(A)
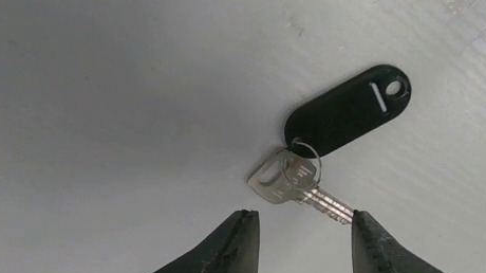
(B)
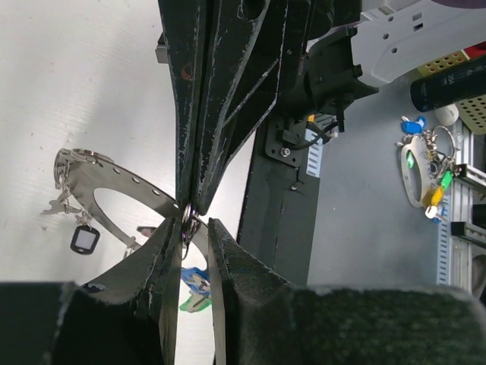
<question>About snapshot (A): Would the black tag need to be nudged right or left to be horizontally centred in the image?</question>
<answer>left</answer>
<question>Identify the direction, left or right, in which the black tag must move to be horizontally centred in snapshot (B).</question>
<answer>right</answer>
